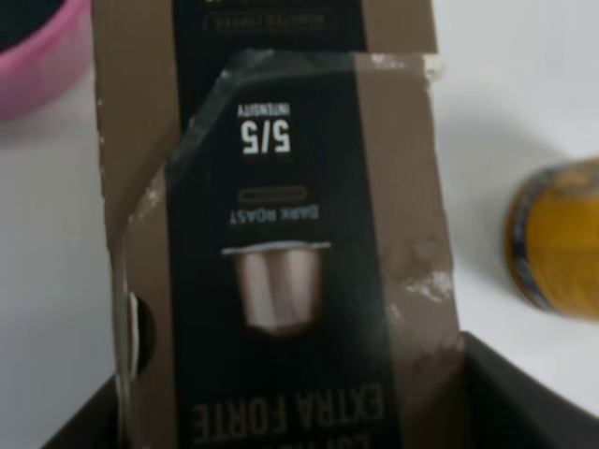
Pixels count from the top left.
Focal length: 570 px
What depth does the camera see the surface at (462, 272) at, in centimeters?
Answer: Close to 24.1 centimeters.
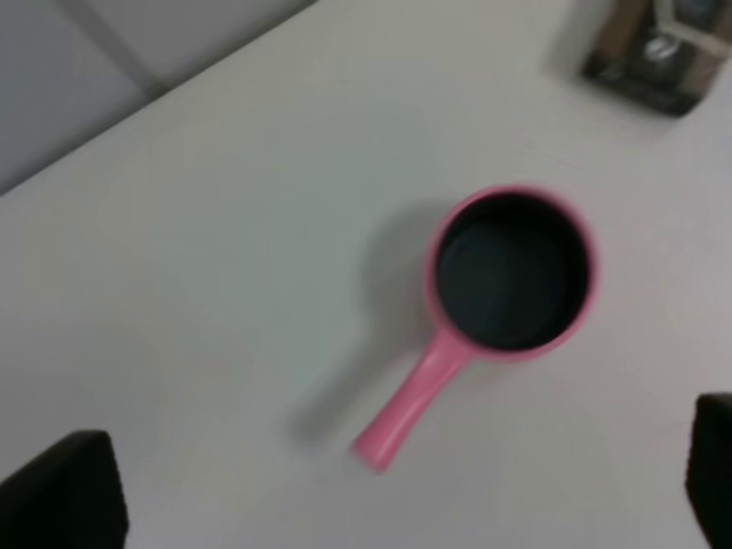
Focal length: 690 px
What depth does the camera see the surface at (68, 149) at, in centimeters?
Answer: Close to 46.7 centimeters.
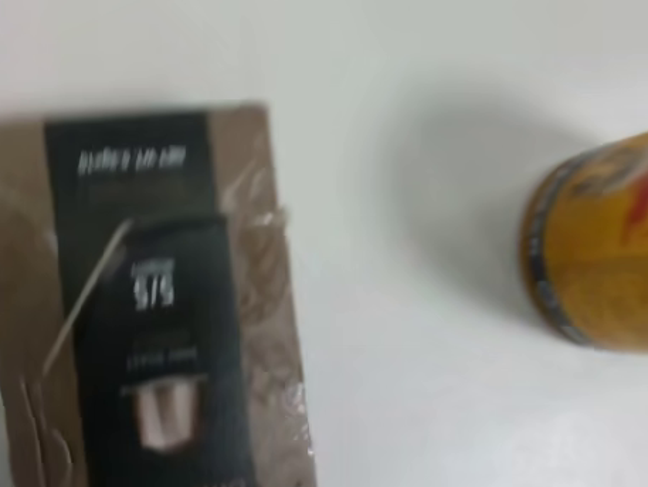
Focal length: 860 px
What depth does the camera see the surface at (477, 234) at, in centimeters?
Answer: Close to 26.4 centimeters.
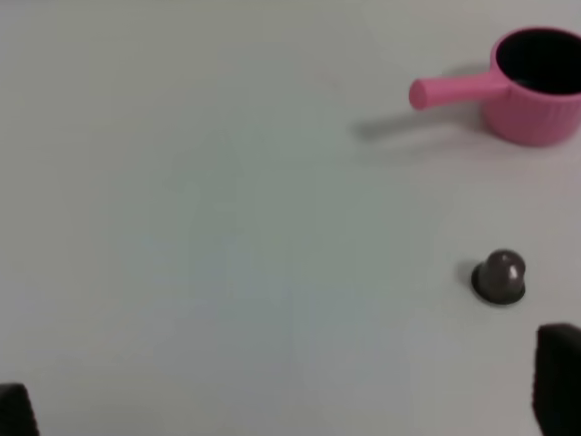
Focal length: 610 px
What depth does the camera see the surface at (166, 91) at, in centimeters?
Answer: Close to 56.9 centimeters.
